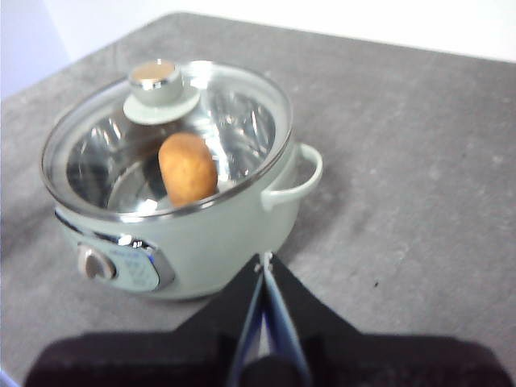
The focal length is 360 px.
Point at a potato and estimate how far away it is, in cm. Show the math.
Pixel: (187, 168)
Edge pixels: (162, 175), (211, 158)
Span in the image = sqrt((211 - 162)^2 + (175 - 158)^2) = 52 px
Physical span ≈ 5.1 cm
Distance from the camera = focal length * physical span / span in the image = 360 * 5.1 / 52 = 35.3 cm
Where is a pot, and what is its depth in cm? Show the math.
Pixel: (202, 234)
Edge pixels: (70, 241), (290, 114)
Span in the image = sqrt((290 - 70)^2 + (241 - 114)^2) = 254 px
Physical span ≈ 22.4 cm
Distance from the camera = focal length * physical span / span in the image = 360 * 22.4 / 254 = 31.7 cm
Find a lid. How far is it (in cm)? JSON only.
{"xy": [173, 137], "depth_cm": 38.1}
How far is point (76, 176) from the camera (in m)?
0.35
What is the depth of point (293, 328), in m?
0.08
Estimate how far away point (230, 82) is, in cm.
40.5
